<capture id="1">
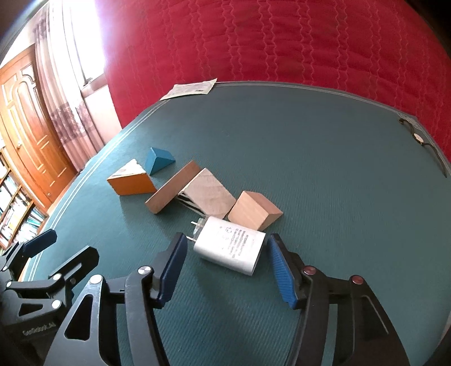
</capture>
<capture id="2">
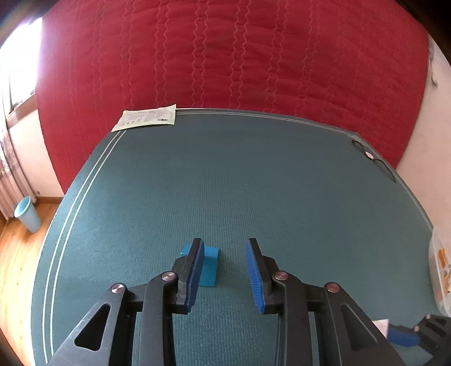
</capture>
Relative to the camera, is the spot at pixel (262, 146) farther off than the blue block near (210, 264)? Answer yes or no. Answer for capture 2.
Yes
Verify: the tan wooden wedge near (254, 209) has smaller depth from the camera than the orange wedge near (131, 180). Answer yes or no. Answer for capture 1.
Yes
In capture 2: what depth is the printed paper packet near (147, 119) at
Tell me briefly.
Roughly 33.0 cm from the viewpoint.
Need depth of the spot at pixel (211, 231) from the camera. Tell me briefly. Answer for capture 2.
Estimated at 16.9 cm.
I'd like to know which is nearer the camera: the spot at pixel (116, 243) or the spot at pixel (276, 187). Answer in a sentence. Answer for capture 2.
It's the spot at pixel (116, 243).
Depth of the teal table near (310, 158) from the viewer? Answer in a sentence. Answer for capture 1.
I'd say 17.9 cm.
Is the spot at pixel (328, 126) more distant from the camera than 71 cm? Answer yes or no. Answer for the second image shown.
No
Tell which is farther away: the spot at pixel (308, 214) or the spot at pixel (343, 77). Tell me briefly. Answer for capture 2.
The spot at pixel (343, 77), by depth.
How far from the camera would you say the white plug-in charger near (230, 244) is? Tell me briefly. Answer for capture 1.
Around 10.7 cm.
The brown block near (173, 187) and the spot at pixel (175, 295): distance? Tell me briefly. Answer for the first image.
About 9.0 cm apart.
